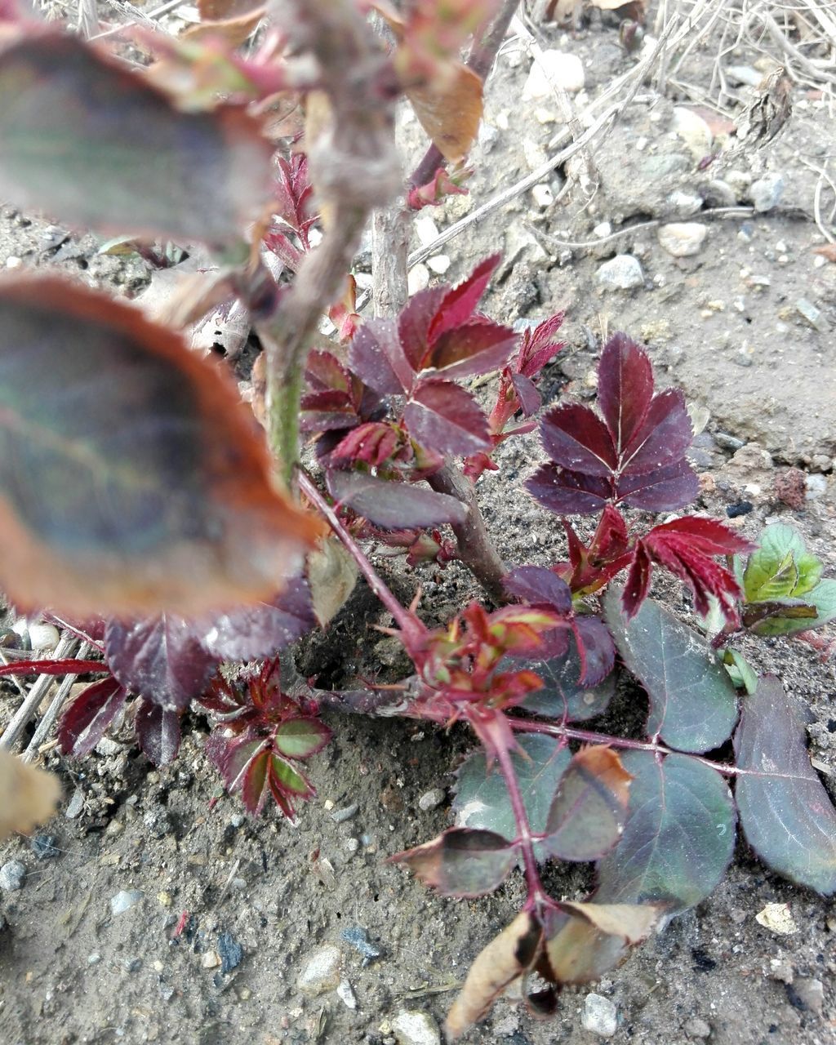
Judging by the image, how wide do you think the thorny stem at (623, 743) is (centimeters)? approx. 0.2 cm
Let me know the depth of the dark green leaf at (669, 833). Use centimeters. approx. 29.5 cm
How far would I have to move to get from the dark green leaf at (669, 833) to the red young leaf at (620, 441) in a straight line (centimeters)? approx. 10.5 cm
